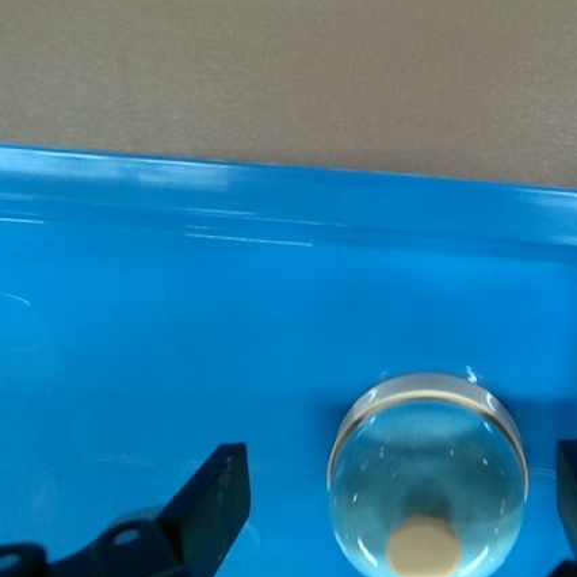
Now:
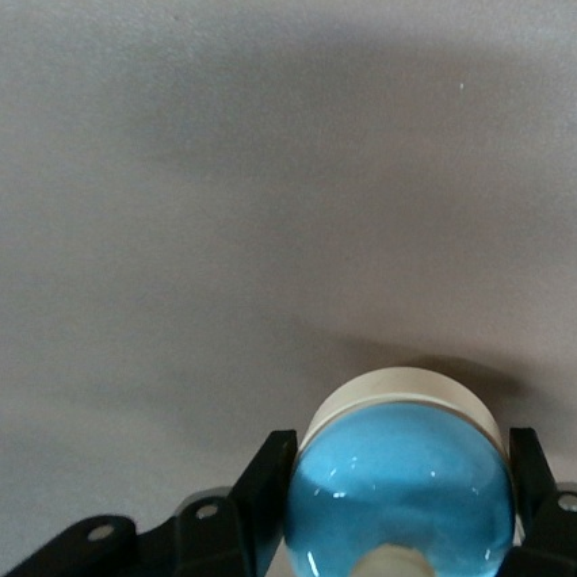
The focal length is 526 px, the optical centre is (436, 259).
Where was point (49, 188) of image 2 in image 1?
out of view
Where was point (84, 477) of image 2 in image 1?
out of view
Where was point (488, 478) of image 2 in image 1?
moved
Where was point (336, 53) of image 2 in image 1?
out of view
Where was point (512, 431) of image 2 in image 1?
on the gripper
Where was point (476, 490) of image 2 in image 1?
moved
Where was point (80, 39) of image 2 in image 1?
out of view
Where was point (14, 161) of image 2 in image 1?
out of view
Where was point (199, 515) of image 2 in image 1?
on the gripper
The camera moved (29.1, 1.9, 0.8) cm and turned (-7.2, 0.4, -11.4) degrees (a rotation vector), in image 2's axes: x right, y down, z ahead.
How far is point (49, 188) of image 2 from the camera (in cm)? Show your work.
In image 1: out of view, so can't triangulate
Depth ≈ 15.4 cm
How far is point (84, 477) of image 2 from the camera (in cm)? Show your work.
In image 1: out of view, so can't triangulate
Depth ≈ 18.4 cm
